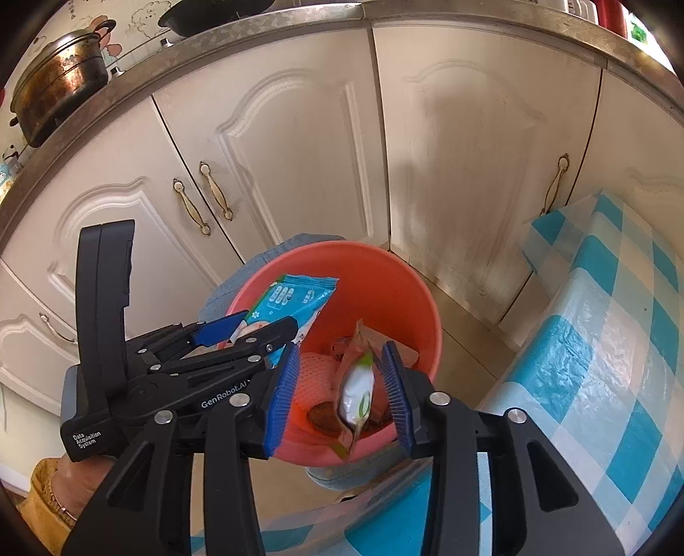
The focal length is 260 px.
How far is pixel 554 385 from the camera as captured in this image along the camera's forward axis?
10.0cm

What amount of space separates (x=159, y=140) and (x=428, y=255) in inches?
26.78

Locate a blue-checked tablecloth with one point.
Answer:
[620, 342]

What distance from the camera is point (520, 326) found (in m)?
0.521

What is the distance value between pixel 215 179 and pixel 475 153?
1.484ft

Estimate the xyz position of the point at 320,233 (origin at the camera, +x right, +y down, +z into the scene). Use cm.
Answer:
(-5.7, -12.2, 63.0)

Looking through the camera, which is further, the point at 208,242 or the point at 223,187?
the point at 208,242

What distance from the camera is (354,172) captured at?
571 mm

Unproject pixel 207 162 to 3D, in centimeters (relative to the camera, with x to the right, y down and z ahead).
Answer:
(-22.6, -20.1, 36.1)

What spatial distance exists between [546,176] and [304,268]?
380 millimetres

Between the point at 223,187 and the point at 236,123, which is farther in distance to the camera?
the point at 223,187

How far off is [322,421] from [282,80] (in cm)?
54.5

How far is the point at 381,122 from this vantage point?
516 millimetres

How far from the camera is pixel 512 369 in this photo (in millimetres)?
125

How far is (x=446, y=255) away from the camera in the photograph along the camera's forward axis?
2.067ft

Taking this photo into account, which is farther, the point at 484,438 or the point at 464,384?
the point at 464,384

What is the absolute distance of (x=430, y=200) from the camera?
1.832 feet

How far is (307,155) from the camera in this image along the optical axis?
0.473 m
